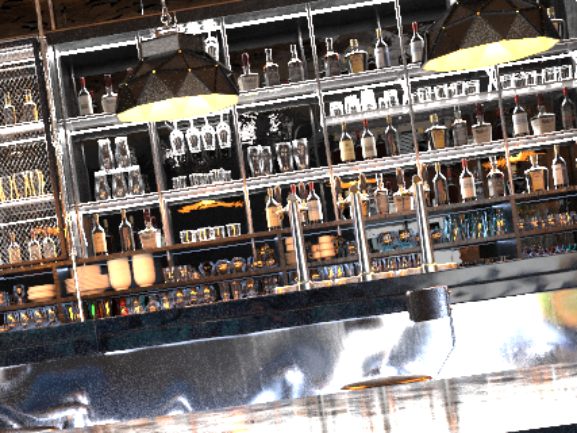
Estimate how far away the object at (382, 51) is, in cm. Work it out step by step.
Opposite edges: (377, 27), (384, 69)
Real size ≈ 28.3 cm
Size in pixels = √((384 − 377)² + (69 − 27)²) = 43 px
Focal length ≈ 1200 px
Distance from the camera = focal length × real size / size in pixels = 1200 × 28.3 / 43 = 789.8 cm
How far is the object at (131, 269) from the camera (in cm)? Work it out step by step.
Opposite edges: (107, 271), (155, 271)
Real size ≈ 31.7 cm
Size in pixels = 155 − 107 = 48 px
Distance from the camera = focal length × real size / size in pixels = 1200 × 31.7 / 48 = 792.5 cm
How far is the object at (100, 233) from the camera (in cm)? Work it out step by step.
Opposite edges: (96, 215), (101, 255)
Real size ≈ 27.4 cm
Size in pixels = √((101 − 96)² + (255 − 215)²) = 40 px
Distance from the camera = focal length × real size / size in pixels = 1200 × 27.4 / 40 = 822.0 cm
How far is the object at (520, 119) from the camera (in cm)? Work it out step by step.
Opposite edges: (516, 97), (522, 136)
Real size ≈ 26.2 cm
Size in pixels = √((522 − 516)² + (136 − 97)²) = 39 px
Distance from the camera = focal length × real size / size in pixels = 1200 × 26.2 / 39 = 806.2 cm
